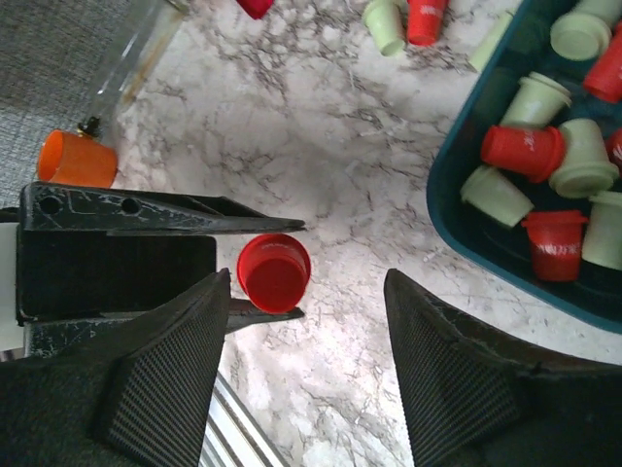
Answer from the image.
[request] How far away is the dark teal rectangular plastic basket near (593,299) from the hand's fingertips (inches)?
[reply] 7.9
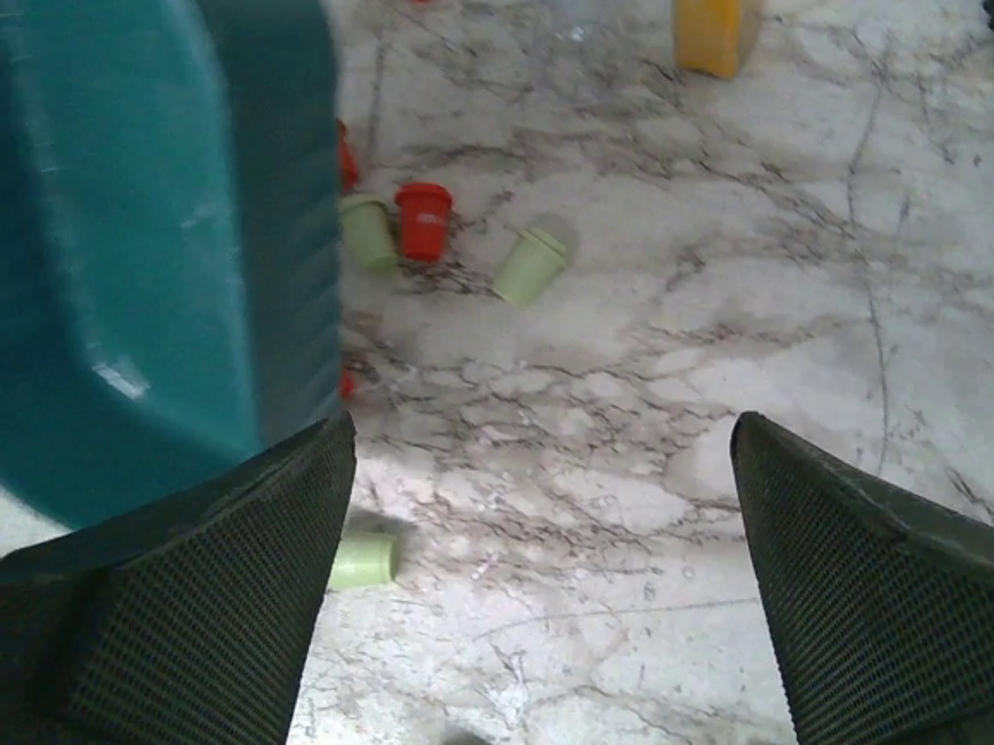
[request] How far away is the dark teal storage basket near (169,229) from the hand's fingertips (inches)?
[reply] 7.0
